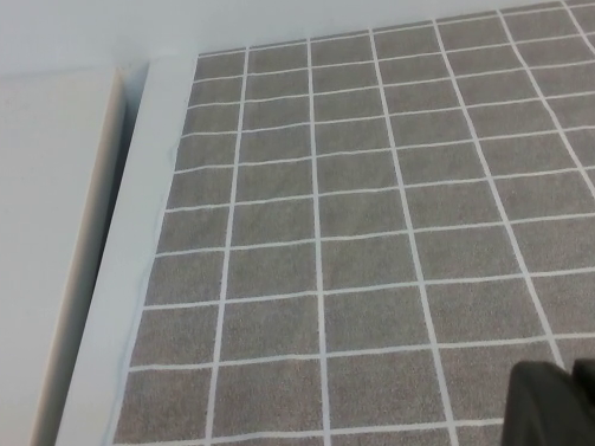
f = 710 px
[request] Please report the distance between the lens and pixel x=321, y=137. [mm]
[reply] about 489 millimetres
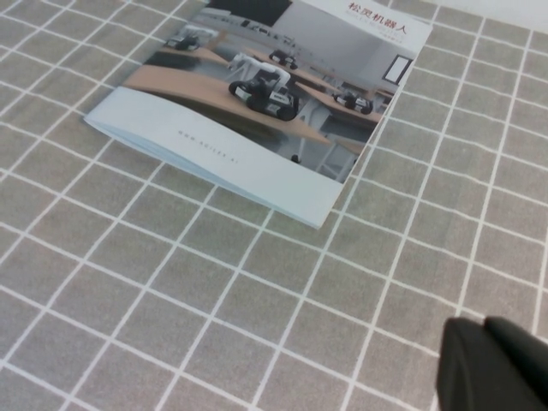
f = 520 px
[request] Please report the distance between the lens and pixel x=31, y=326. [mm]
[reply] about 325 millimetres
